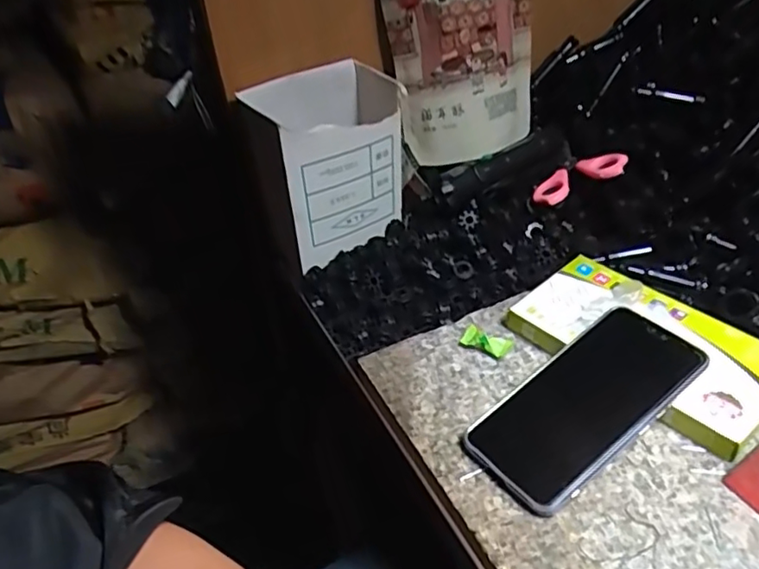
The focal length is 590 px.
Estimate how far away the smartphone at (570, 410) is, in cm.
38.4
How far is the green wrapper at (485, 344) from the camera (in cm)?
45.1
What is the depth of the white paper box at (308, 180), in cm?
54.8
